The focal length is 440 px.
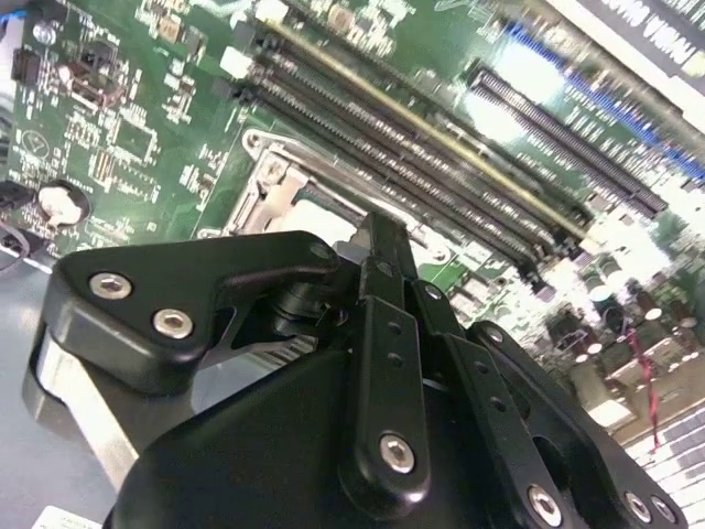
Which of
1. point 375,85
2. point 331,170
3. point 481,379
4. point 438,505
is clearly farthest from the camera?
point 331,170

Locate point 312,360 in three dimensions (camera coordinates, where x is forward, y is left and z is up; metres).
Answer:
(0.083, 0.007, -0.019)

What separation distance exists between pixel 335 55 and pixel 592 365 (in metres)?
0.188

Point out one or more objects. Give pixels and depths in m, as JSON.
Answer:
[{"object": "socket", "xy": [277, 182], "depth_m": 0.184}]

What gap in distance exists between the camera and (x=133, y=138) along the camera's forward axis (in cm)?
18.8

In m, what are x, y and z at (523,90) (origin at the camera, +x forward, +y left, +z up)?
(0.156, -0.062, 0.062)

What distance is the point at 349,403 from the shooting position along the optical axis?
0.236 feet

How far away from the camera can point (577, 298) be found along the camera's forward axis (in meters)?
0.203

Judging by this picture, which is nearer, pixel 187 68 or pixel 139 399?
pixel 139 399

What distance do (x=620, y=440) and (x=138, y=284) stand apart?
0.222 metres

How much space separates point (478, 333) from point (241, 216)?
0.120m

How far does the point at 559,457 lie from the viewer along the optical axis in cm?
9.4

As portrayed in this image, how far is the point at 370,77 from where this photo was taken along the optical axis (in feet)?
0.526

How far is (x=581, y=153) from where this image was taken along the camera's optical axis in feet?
0.520

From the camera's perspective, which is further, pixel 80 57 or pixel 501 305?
pixel 501 305

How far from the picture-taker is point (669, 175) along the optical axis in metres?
0.167

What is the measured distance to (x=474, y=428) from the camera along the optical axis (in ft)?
0.256

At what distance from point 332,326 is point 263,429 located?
0.049 metres
